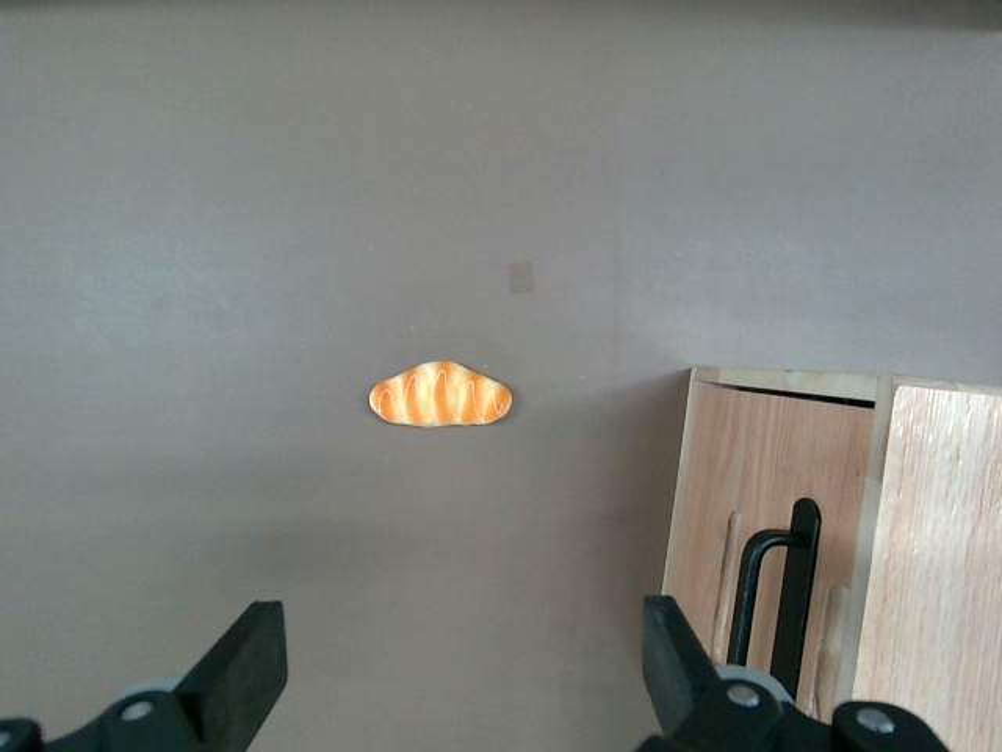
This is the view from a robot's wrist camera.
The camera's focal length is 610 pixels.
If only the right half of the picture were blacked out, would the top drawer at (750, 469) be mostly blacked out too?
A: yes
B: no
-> A
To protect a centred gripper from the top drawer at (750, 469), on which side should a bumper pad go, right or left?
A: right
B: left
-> A
